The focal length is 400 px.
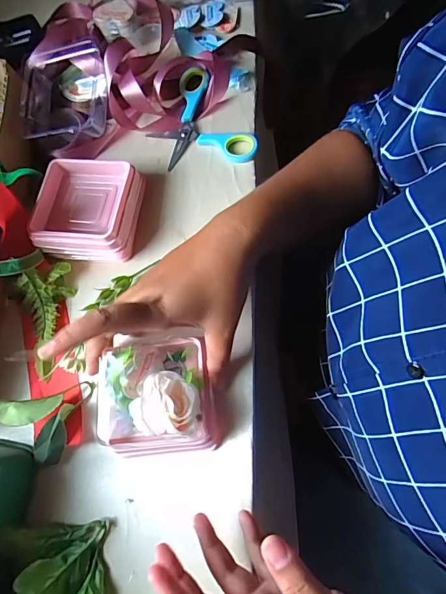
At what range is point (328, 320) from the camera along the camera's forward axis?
33.5cm

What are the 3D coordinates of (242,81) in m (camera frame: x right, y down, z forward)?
(0.020, -0.227, 0.425)

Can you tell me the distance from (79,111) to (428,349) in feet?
1.353

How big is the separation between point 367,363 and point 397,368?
0.024m

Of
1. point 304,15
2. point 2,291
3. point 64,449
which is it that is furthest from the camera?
point 304,15

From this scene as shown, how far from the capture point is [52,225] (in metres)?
0.378

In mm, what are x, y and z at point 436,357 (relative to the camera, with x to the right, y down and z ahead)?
(134, 38, 254)

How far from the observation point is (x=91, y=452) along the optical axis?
0.345 m

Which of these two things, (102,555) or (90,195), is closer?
(102,555)

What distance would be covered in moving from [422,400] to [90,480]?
0.876 feet

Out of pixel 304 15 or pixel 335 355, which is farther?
pixel 304 15

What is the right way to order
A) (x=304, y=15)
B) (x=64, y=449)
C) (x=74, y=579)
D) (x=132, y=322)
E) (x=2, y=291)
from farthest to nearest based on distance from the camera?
(x=304, y=15) > (x=2, y=291) > (x=64, y=449) > (x=74, y=579) > (x=132, y=322)

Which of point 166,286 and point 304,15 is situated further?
point 304,15

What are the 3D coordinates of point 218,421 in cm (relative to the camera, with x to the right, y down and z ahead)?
(-0.3, 10.2, 33.1)

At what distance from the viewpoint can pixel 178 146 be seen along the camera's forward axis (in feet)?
1.376

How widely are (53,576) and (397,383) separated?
0.291m

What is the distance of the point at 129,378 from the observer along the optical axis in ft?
1.063

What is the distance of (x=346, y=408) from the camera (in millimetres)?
322

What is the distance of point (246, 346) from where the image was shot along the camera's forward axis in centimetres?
34.9

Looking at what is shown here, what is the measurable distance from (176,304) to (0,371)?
0.761ft

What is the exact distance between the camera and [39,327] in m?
0.387

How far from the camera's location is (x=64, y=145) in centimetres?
42.3

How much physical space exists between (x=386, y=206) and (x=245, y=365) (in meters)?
0.168
